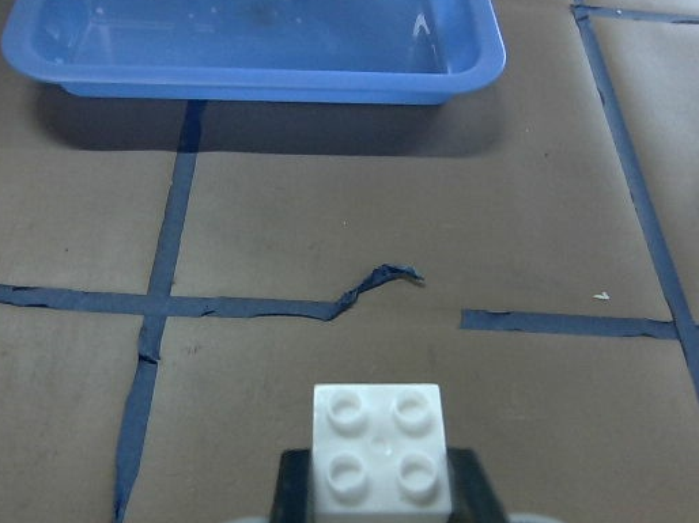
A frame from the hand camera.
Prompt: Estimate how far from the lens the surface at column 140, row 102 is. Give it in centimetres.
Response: 34.3 centimetres

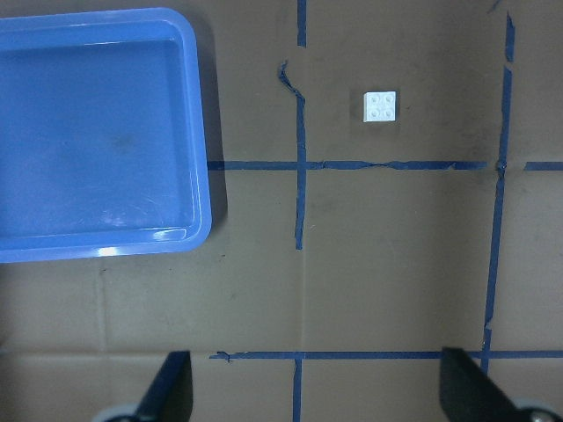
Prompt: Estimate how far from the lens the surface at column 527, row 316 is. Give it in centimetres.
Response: 51.2 centimetres

